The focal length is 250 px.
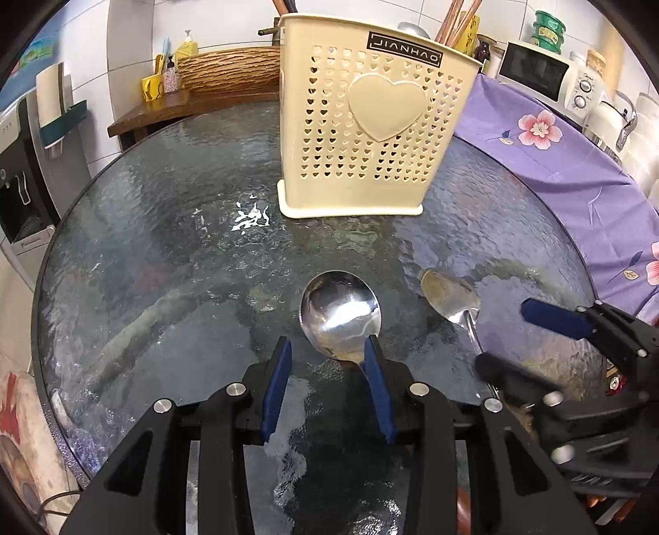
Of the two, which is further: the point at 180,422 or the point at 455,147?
the point at 455,147

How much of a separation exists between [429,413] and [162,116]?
81.1 centimetres

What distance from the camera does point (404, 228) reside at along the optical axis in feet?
0.700

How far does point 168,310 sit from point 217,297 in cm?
3.5

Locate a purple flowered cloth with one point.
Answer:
(556, 157)

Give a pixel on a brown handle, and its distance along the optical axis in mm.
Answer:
(340, 313), 134 mm

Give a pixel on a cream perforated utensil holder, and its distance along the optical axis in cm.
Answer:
(363,124), 14.5 cm

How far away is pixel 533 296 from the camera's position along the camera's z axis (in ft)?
0.606

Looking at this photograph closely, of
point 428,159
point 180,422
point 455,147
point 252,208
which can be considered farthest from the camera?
point 455,147

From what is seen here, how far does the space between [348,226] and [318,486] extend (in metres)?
0.183

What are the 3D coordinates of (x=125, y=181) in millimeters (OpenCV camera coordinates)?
(-262, -124, 228)

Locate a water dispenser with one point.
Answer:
[25, 165]

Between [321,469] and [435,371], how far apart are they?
8.5cm

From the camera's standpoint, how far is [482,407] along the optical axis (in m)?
0.063

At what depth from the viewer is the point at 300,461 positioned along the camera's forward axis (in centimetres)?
9.7

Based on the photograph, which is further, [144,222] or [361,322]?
[144,222]

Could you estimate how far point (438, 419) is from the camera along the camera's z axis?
6.1cm

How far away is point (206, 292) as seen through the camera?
15.0cm

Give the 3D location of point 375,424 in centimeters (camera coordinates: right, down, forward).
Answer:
(2.4, 7.6, 11.3)

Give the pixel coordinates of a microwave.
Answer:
(544,78)

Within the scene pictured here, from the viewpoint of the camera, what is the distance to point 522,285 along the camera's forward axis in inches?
7.54

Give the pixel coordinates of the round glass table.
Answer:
(165,247)

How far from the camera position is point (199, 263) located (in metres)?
0.164
